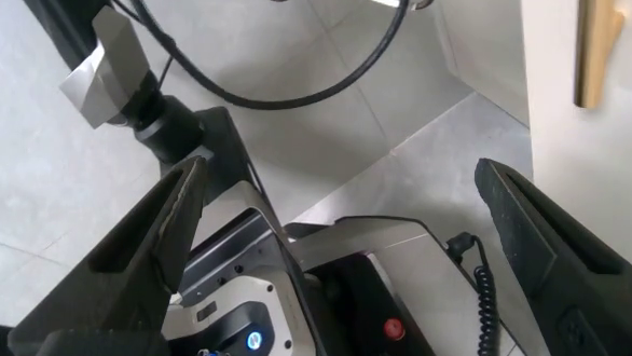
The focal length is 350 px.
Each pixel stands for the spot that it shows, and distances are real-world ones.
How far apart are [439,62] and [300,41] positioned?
1.059ft

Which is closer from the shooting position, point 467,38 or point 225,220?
point 225,220

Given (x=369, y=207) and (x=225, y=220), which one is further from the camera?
(x=369, y=207)

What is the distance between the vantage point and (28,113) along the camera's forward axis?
0.604 m

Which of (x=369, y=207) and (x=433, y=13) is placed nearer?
(x=433, y=13)

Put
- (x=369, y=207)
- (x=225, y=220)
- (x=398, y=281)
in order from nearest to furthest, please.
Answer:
(x=225, y=220), (x=398, y=281), (x=369, y=207)

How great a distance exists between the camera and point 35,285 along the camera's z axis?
889mm

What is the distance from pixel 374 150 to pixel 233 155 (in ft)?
1.581

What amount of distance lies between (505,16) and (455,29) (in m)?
0.159

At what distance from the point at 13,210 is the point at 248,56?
576 millimetres

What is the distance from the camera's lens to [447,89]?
2.744 ft

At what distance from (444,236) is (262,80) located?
524 millimetres

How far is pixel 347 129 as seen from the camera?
0.860 m

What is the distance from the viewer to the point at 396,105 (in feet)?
2.712

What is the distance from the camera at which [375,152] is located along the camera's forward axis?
0.948 meters

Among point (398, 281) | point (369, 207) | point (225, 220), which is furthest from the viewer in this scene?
point (369, 207)

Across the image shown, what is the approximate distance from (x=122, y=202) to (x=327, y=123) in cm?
49.2

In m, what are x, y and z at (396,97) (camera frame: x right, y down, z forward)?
(0.185, -0.184, 0.811)

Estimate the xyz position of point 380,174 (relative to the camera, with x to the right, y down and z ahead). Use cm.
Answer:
(17.9, -1.0, 98.4)

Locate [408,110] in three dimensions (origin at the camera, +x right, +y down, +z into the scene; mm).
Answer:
(222, -162, 847)

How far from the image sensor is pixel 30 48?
540 millimetres

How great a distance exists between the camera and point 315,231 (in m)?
0.737

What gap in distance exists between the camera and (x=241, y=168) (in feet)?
1.741
